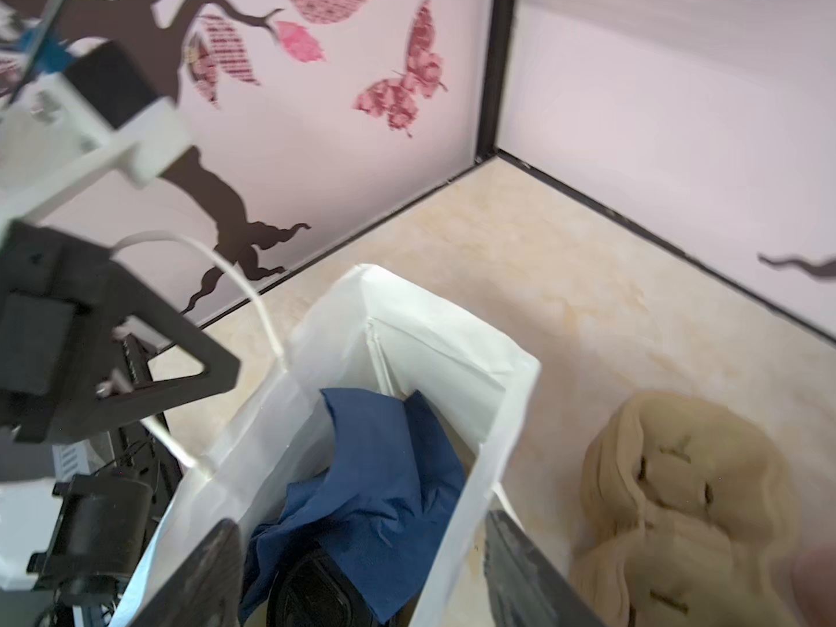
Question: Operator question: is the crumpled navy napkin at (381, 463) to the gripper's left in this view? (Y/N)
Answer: N

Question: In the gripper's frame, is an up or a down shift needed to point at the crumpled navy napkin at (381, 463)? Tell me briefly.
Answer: It's down in the gripper's frame.

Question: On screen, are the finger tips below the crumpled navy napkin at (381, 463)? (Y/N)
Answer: Y.

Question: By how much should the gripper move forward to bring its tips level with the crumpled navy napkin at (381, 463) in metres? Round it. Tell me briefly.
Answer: Approx. 0.12 meters.

